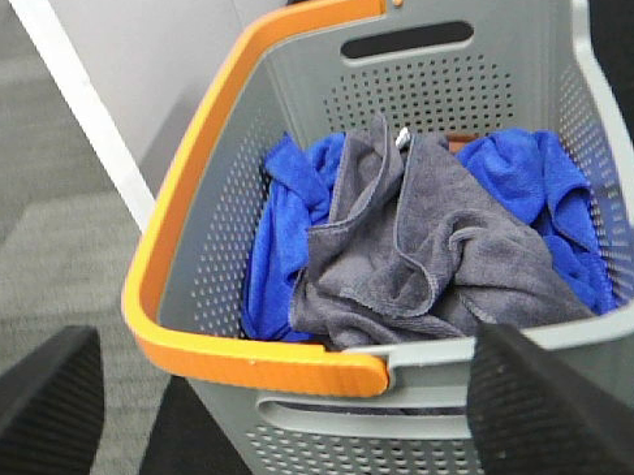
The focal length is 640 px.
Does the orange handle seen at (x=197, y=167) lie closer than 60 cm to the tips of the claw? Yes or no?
yes
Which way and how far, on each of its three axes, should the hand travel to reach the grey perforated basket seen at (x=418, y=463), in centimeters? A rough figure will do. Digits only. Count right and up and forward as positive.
[7, -17, 16]
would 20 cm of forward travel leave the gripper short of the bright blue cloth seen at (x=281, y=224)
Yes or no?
yes
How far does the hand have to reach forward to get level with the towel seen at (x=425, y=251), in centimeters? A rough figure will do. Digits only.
26
